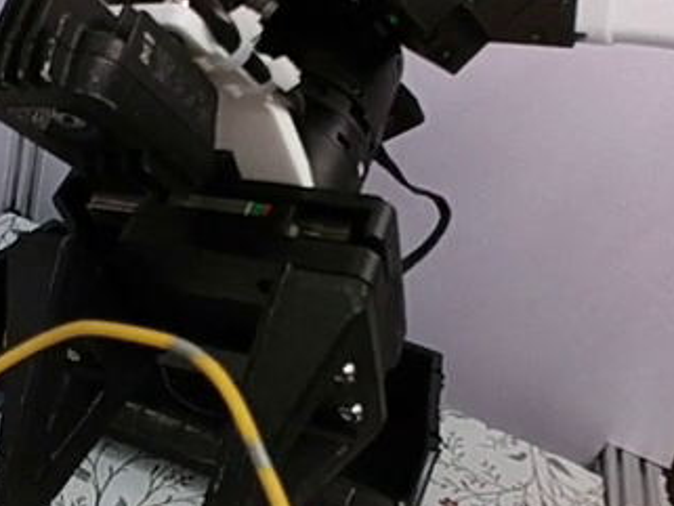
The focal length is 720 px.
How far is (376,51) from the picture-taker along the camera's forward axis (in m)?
0.254

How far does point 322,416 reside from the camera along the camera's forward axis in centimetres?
19.3

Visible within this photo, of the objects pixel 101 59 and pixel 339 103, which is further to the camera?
pixel 339 103

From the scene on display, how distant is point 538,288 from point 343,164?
19.73 inches

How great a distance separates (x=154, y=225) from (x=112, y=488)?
0.316 m

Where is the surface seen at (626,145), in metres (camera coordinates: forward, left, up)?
(0.621, -0.267, 0.100)

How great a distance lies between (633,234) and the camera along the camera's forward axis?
64.2 cm

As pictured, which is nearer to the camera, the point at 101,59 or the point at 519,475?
the point at 101,59

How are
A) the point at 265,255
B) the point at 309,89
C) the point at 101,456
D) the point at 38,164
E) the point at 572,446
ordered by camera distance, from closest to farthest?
the point at 265,255 < the point at 309,89 < the point at 101,456 < the point at 572,446 < the point at 38,164

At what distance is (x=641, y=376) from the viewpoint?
2.217 feet

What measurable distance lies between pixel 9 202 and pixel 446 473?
1.961 ft

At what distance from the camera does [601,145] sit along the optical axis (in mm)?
629

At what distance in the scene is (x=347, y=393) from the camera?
18.9cm

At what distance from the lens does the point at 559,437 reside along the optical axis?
71.7 cm

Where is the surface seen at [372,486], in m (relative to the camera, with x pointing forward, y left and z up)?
(0.485, -0.028, -0.162)

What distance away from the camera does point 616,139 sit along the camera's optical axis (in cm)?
62.3

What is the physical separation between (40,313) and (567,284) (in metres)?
0.580

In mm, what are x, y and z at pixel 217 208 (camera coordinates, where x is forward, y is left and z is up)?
(186, 31, 12)

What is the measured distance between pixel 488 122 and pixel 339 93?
1.467ft

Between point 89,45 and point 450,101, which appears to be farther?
point 450,101

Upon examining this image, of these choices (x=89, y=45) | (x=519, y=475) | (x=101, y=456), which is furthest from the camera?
(x=519, y=475)

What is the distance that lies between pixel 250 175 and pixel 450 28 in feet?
0.276

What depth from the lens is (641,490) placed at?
638 millimetres
